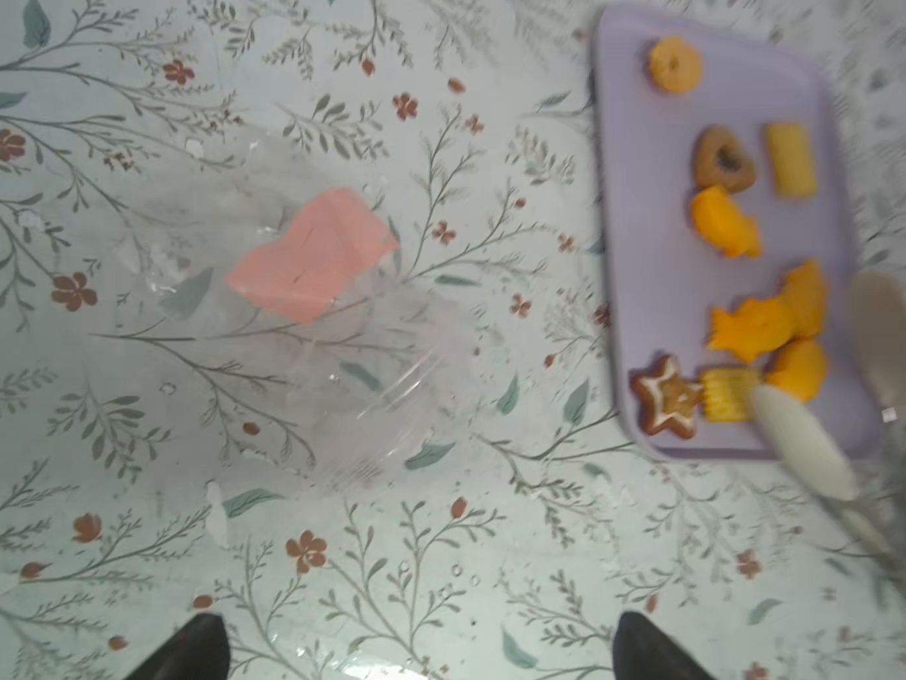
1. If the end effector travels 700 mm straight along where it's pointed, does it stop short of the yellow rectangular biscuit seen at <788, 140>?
Nope.
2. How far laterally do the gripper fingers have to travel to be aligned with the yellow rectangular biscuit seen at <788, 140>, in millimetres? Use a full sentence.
I need to move sideways to line up with the yellow rectangular biscuit seen at <788, 140>, and the move is 272 mm right.
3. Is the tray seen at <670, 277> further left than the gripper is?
Nope.
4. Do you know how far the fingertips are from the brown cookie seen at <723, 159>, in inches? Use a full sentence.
The straight-line distance between the gripper tips and the brown cookie seen at <723, 159> is 14.4 in.
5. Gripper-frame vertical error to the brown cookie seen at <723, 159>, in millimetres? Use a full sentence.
The TCP, moving up or down in the gripper frame to center on the brown cookie seen at <723, 159>, needs to go 82 mm up.
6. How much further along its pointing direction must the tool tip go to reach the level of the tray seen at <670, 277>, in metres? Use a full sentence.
Looking down the gripper's axis, the fingertips are behind the tray seen at <670, 277> by 0.231 m.
